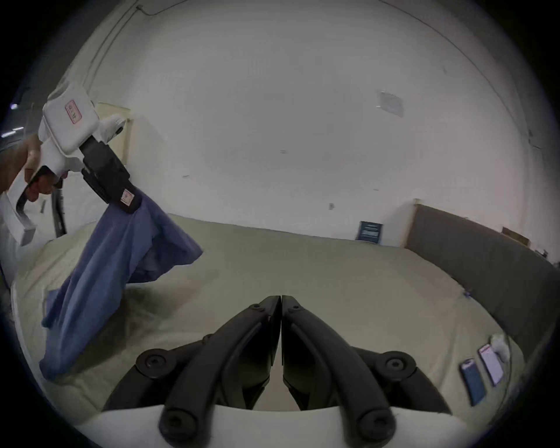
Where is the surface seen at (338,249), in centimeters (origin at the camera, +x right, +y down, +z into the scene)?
(29.1, 12.4, 79.4)

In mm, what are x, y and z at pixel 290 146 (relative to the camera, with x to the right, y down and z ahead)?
(58, -453, 901)

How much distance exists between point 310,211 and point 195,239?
663 millimetres

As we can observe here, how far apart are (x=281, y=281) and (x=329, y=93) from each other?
107.5cm

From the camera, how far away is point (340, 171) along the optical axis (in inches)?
36.39

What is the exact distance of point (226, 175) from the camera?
0.963m

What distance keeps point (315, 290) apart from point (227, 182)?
32.02 inches

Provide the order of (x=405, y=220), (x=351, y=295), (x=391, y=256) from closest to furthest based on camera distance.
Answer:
(x=351, y=295), (x=391, y=256), (x=405, y=220)

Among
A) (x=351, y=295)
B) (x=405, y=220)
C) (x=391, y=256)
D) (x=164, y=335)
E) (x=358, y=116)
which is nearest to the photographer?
(x=164, y=335)

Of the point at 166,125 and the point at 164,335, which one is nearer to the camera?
the point at 164,335

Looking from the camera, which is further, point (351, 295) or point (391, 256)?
point (391, 256)

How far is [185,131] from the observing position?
0.893 m

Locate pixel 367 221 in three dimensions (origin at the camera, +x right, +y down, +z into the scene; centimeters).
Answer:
(57.1, -1.9, 99.2)

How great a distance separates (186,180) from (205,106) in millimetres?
520

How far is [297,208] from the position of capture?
3.259 ft

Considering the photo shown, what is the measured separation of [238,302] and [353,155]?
38.25 inches

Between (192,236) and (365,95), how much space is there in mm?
1324

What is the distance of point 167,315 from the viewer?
0.274 m

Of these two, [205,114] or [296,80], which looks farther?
[205,114]

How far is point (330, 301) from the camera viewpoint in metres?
0.409

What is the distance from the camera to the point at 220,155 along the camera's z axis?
3.058 feet

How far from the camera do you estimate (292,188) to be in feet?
3.169

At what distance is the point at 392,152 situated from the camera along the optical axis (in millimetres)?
862
